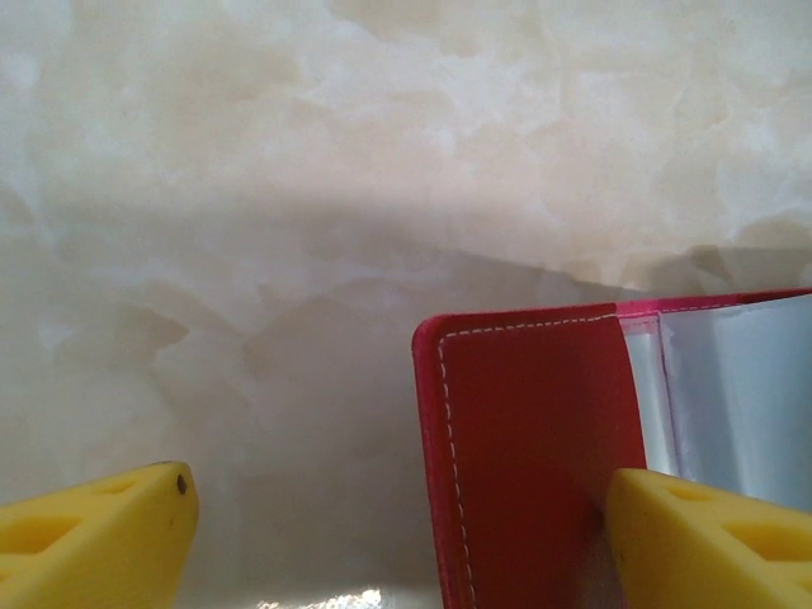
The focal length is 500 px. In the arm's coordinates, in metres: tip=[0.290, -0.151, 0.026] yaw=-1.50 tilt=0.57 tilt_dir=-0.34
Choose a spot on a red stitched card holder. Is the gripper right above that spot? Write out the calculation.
Red stitched card holder: at (528, 392)
Going straight down, the gripper lands at: (401, 490)
Gap right in the picture ≈ 0.021 m
Gap up in the picture ≈ 0.019 m
Picture right, in the arm's axes = (cos(yaw), sin(yaw)) = (cos(-1.50), sin(-1.50)) = (0.071, -0.997)
Picture up, in the arm's axes = (-sin(yaw), cos(yaw)) = (0.997, 0.071)
Move = gap right × picture right + gap up × picture up = 0.021 × (0.071, -0.997) + 0.019 × (0.997, 0.071) = (0.020, -0.020) m
New position = tip + move = (0.290, -0.151) + (0.020, -0.020) = (0.310, -0.171) m
Distance to move = √(0.020² + (-0.020)²) = 0.028 m
Lined up (within 0.02 m)? 0.028 ≥ 0.02, so no
